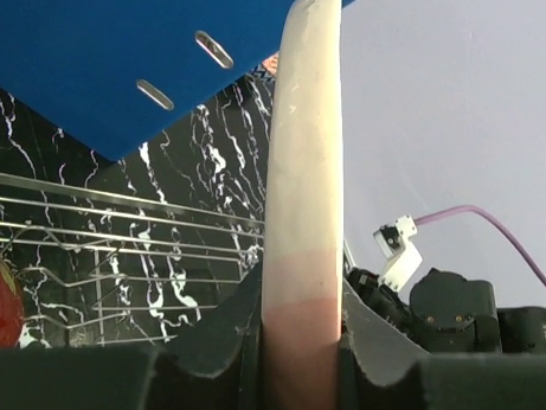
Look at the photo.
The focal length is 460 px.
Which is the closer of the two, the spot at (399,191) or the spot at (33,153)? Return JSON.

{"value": "spot at (33,153)"}

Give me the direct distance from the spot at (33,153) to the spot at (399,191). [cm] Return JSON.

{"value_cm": 63.2}

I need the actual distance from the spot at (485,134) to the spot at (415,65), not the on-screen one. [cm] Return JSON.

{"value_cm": 18.0}

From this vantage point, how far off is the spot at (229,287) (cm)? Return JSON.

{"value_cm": 59.1}

